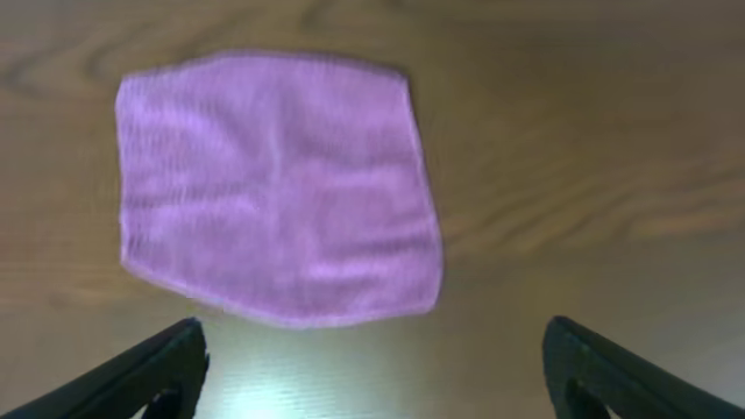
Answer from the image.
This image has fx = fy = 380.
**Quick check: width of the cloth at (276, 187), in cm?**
Around 31.1 cm, I'd say.

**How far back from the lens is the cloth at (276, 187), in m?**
Its depth is about 0.372 m.

